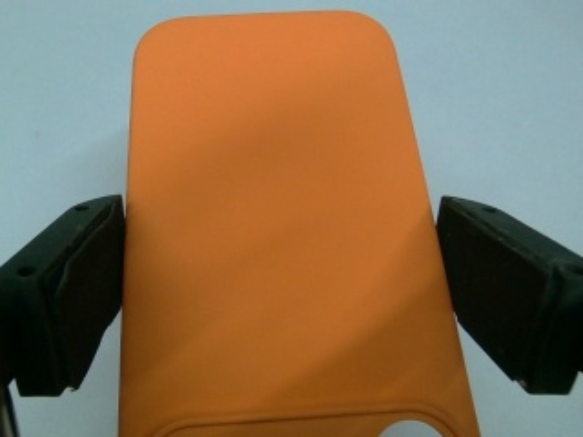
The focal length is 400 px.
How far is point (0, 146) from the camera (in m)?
0.184
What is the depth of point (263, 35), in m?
0.102
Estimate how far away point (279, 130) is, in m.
0.094
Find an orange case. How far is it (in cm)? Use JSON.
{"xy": [290, 341], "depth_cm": 8.1}
